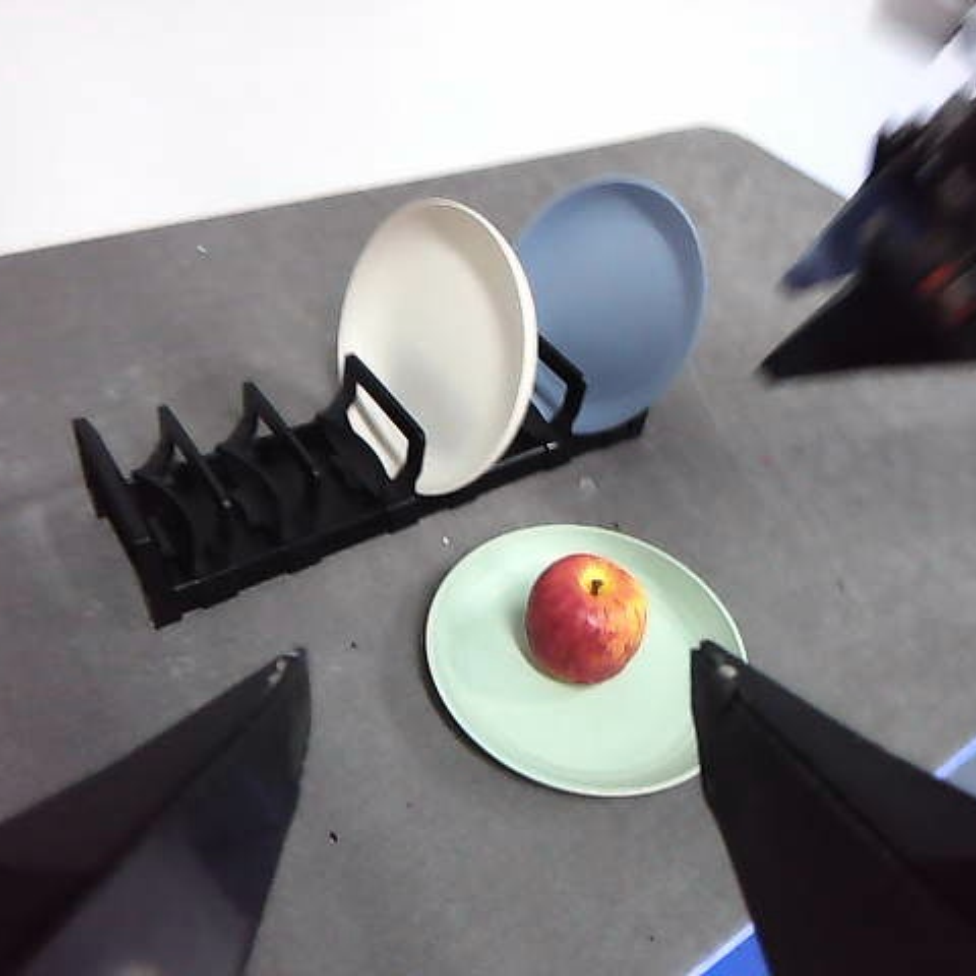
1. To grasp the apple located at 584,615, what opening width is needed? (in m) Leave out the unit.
0.072
